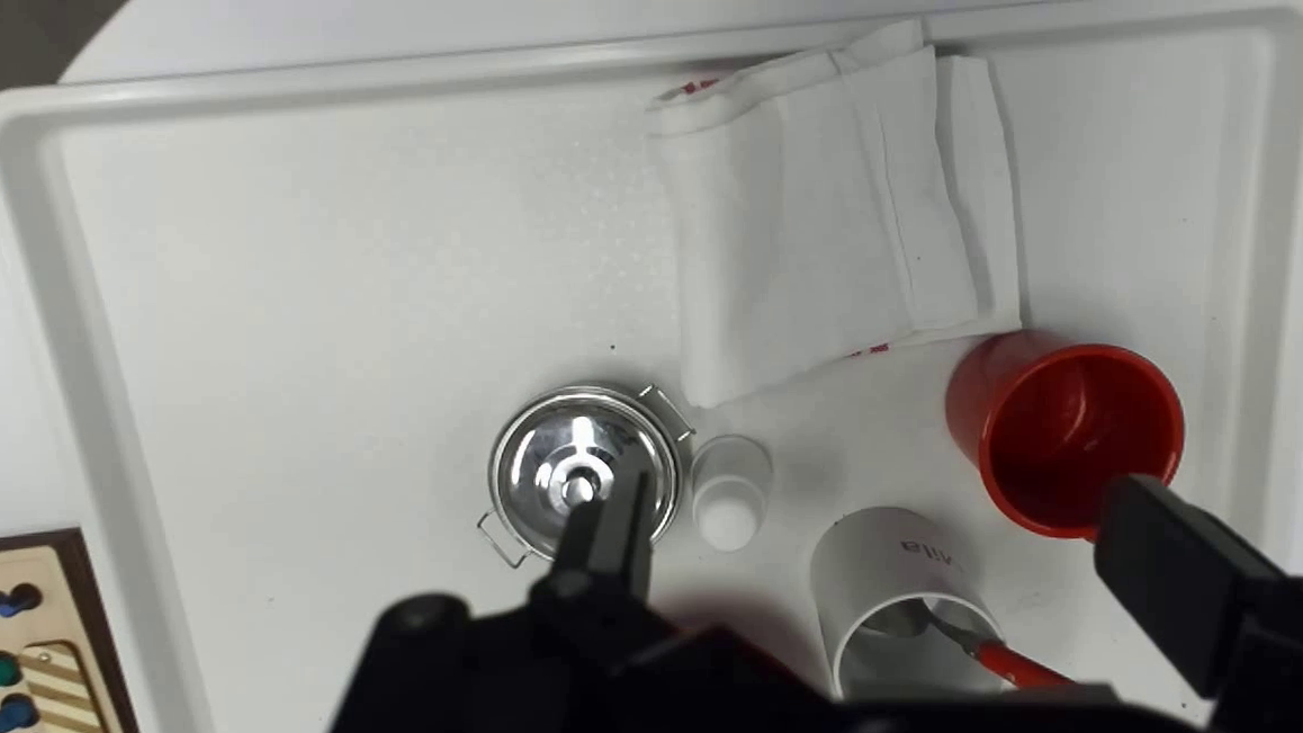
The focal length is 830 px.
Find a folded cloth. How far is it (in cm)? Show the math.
Location: (828, 225)
Opposite edges: (677, 248), (1007, 162)
Apparent size = √((1007 − 677)² + (248 − 162)²) = 341 px
Physical size ≈ 17.0 cm
Distance from the camera = focal length × physical size ÷ apparent size = 830 × 17.0 ÷ 341 = 41.4 cm
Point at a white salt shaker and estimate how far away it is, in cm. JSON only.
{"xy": [728, 497], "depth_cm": 39.6}
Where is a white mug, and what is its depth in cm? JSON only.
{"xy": [883, 569], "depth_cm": 40.2}
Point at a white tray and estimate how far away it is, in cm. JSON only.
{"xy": [311, 282], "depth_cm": 43.5}
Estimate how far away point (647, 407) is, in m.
0.45
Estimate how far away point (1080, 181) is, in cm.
41.9
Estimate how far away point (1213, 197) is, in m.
0.42
